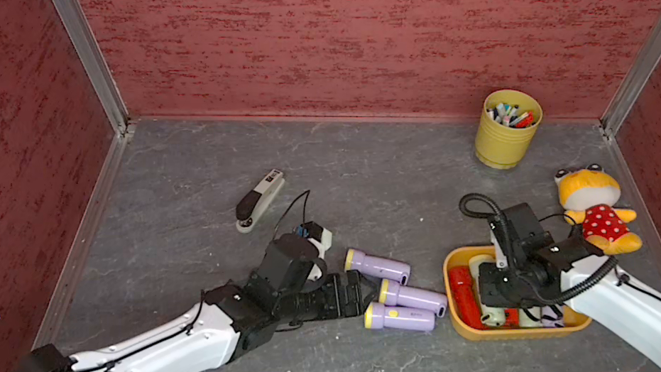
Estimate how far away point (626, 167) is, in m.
1.22
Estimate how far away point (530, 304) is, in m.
0.79
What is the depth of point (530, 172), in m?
1.14
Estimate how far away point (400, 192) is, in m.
1.11
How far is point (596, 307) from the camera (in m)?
0.57
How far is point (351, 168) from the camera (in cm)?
114.3
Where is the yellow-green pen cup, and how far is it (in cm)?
(508, 122), 105.6 cm
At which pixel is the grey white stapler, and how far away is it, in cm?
(270, 187), 105.9 cm
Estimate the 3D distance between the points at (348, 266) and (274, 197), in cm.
24.3
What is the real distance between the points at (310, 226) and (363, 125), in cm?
49.6
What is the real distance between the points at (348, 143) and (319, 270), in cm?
55.5
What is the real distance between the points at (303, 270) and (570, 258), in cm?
33.2
